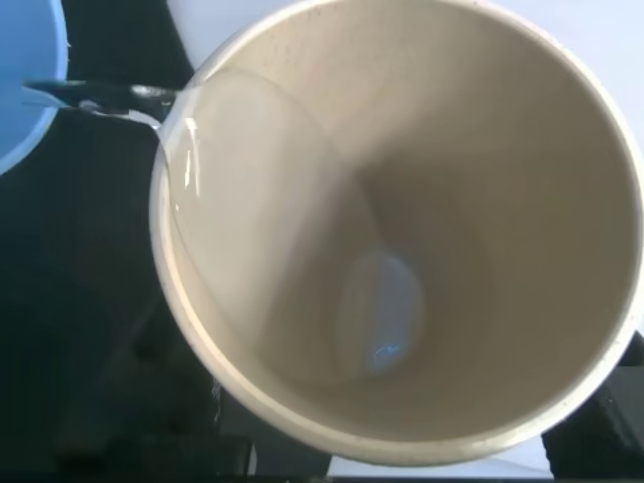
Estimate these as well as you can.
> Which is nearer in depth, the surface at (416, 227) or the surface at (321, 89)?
The surface at (321, 89)
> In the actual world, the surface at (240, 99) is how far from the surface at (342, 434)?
2.5 inches
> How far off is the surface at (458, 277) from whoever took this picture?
4.8 inches
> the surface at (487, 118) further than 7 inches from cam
No
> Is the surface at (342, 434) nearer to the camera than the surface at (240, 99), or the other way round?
The surface at (342, 434)
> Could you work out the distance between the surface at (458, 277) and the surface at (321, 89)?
2.5 inches
